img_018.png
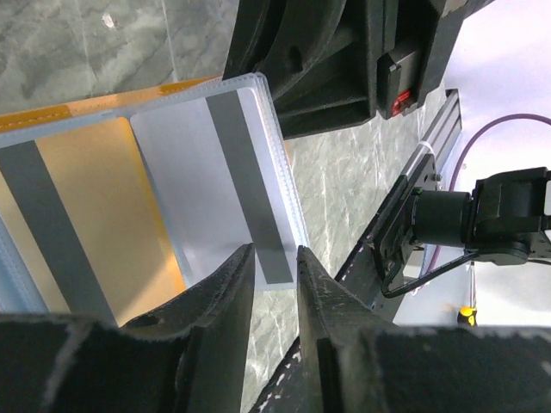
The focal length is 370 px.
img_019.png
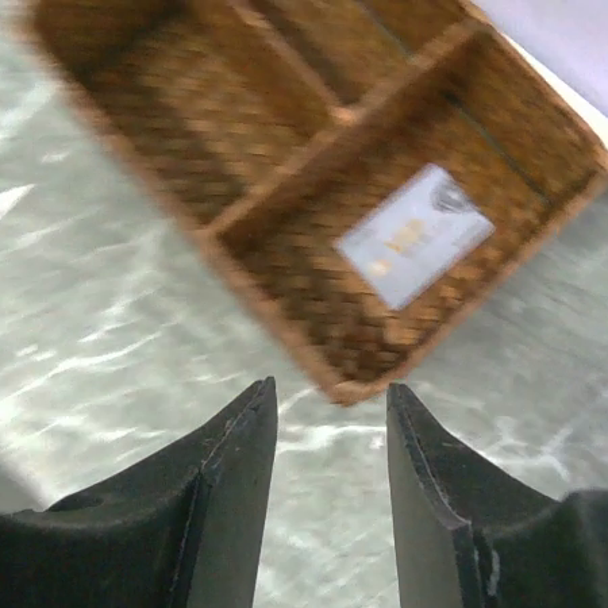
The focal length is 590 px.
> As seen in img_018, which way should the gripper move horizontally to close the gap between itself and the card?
left
